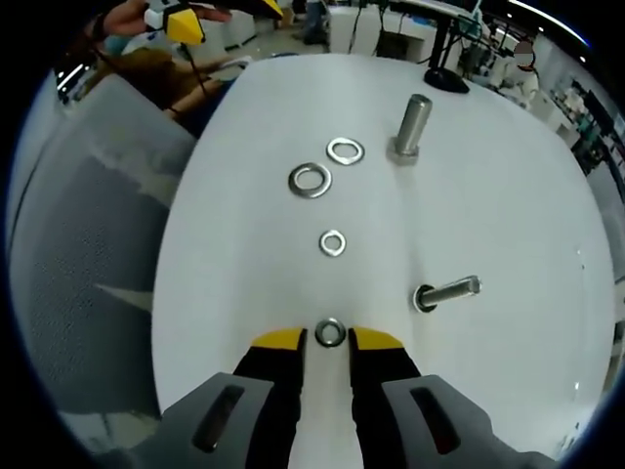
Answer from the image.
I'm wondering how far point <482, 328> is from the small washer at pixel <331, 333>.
12 centimeters
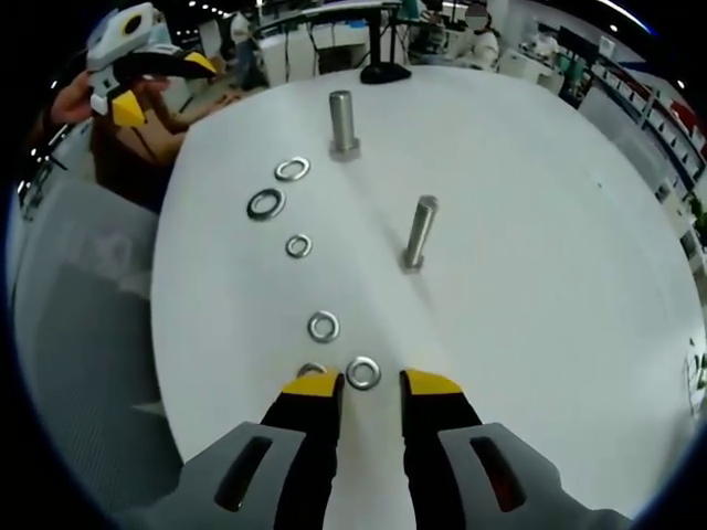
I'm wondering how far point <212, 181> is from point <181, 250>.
9 centimeters
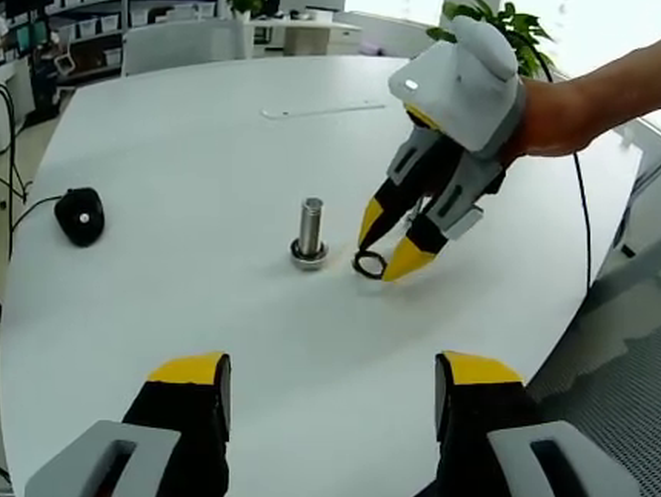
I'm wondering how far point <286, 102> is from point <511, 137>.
58 centimeters
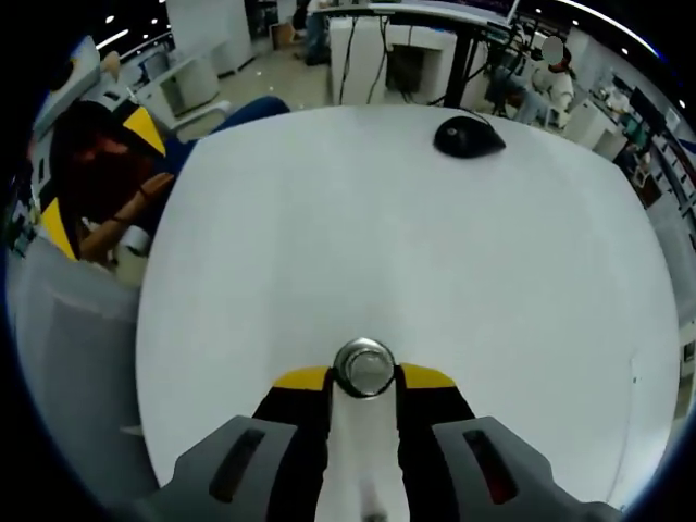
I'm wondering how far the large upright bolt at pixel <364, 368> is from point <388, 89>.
235 centimeters
